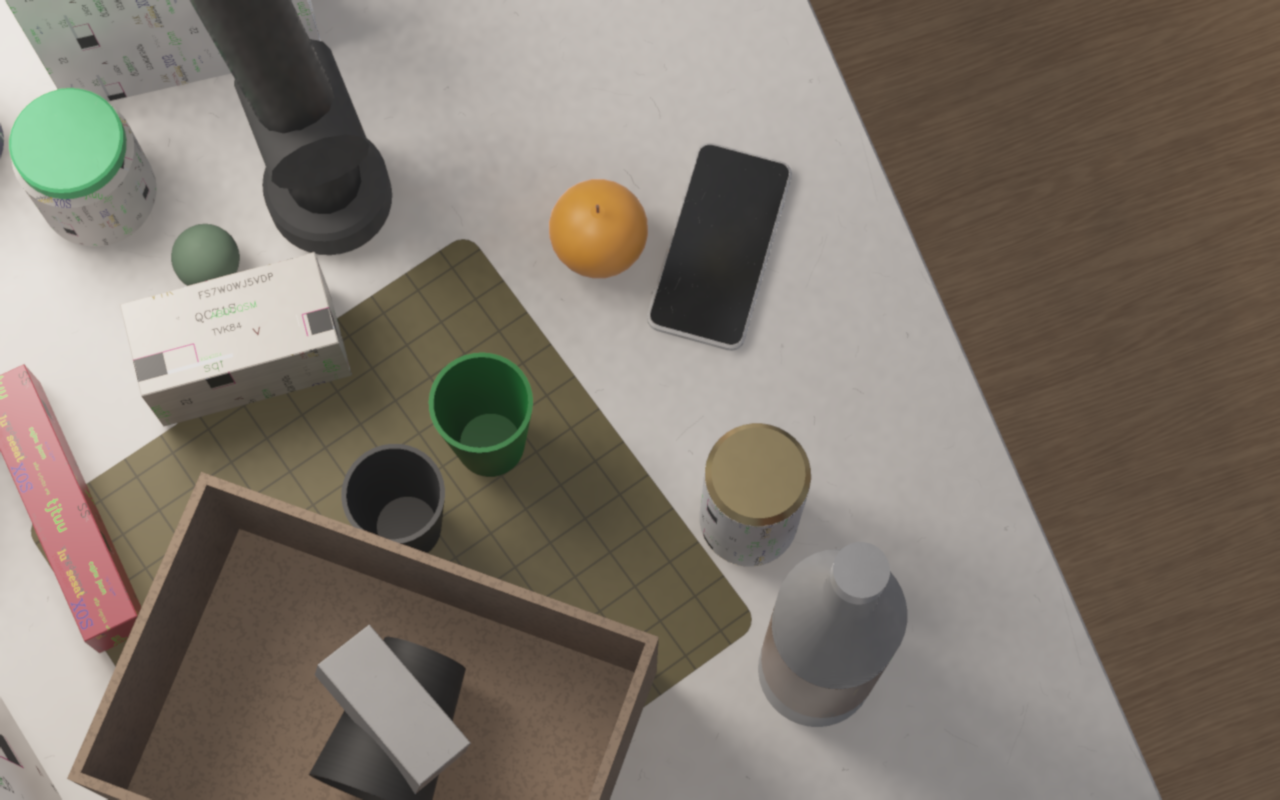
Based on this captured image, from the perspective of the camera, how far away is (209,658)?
1.427m

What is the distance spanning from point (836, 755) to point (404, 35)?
23.36 inches

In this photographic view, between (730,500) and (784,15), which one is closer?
(730,500)

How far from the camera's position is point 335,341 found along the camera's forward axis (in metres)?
1.419

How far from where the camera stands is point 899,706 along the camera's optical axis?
1.422 meters

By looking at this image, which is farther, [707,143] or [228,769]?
[707,143]

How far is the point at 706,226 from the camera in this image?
151.1 centimetres

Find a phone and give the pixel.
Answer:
(719, 246)

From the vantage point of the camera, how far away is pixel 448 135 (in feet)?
5.051

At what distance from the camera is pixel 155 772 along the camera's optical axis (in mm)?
1405

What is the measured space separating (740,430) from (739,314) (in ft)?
0.532

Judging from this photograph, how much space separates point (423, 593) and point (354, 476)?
10.1 cm

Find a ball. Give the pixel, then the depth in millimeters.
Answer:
(204, 254), 1464 millimeters

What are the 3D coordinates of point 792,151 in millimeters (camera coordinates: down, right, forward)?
(-175, 108, 1536)

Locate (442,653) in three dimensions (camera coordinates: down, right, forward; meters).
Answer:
(0.166, -0.130, 1.428)

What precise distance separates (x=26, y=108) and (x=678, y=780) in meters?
0.615

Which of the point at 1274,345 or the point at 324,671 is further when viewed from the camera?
the point at 1274,345

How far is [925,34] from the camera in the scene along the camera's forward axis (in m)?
2.276

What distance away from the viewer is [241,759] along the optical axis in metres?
1.408
